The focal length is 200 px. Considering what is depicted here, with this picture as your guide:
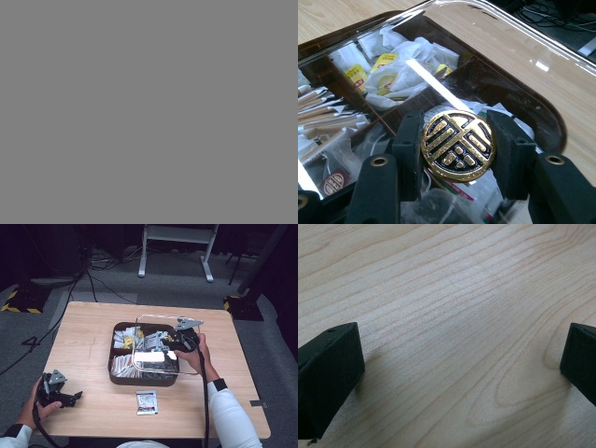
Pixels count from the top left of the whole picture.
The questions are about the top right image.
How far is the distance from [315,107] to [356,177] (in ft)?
0.320

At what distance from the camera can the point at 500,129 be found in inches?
3.35

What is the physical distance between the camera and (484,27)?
368mm

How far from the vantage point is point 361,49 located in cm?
23.5

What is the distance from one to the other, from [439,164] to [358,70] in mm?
182

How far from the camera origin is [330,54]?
0.233m

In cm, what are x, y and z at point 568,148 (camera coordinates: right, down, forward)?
(14.2, 4.2, 24.2)

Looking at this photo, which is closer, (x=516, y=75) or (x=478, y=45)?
(x=516, y=75)

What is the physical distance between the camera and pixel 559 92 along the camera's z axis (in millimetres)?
293

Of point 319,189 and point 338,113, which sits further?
point 338,113

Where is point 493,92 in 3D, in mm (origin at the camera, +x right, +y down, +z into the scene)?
(53, -23, 231)

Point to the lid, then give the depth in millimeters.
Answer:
[530, 60], 328 millimeters

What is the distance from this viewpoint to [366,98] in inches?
7.48

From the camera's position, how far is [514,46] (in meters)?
0.344

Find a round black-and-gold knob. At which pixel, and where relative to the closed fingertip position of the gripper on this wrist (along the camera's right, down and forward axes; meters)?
(457, 145), offset (0.001, 0.008, -0.024)

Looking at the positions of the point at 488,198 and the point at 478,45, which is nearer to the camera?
the point at 488,198

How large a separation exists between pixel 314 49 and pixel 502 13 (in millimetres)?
340

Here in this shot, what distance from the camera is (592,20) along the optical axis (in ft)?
5.346

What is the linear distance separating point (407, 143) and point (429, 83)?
140mm
